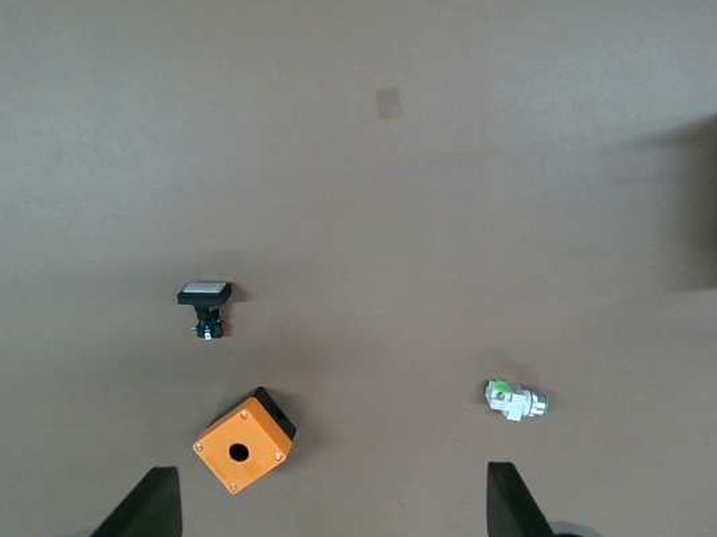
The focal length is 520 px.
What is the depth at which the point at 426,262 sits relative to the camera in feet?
1.849

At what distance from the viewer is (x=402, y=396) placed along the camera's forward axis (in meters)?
0.594

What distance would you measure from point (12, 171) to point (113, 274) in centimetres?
15.5

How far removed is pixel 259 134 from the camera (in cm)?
55.3

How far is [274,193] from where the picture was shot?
56.3 cm

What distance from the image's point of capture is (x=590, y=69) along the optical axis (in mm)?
517

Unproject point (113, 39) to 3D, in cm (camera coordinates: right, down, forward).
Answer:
(-25.4, -23.7, 54.6)

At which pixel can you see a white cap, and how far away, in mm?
(207, 308), 563 mm

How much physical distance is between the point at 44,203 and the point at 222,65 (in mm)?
252

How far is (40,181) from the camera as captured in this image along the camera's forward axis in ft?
1.899

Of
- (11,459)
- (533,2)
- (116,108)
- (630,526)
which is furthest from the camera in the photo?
(11,459)

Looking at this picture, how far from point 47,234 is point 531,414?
1.882ft

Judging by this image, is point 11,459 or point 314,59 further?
point 11,459

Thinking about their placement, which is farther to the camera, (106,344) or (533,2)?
(106,344)

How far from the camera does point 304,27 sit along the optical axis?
0.531 metres

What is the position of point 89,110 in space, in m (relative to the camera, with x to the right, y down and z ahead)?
(-0.287, -0.168, 0.561)

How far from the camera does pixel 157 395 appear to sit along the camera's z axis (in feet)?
2.021

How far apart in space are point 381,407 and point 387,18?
0.418 metres
